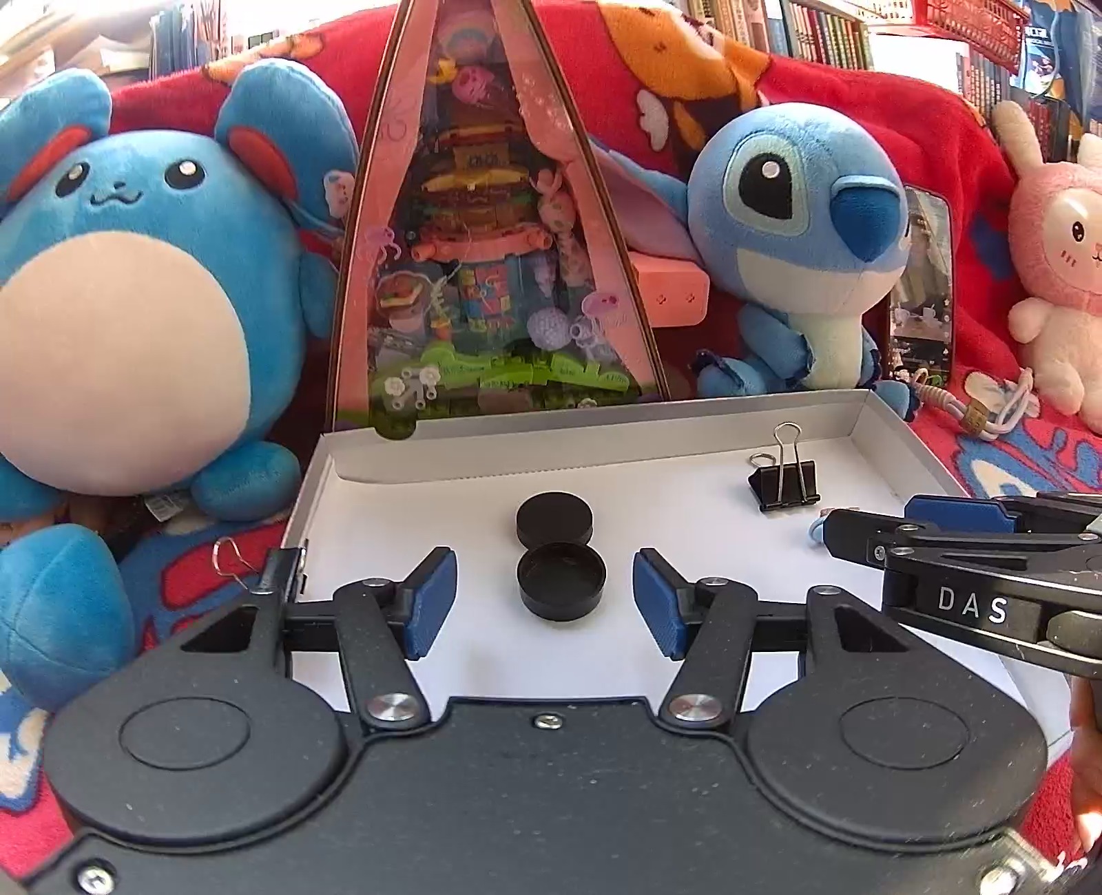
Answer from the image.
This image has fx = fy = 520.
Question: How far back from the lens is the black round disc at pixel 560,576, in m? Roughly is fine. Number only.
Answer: 0.19

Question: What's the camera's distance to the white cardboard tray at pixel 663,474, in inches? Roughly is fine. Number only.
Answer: 10

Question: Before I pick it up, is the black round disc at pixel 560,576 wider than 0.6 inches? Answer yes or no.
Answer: yes

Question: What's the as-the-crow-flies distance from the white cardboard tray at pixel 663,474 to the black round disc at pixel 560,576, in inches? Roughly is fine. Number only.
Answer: 3

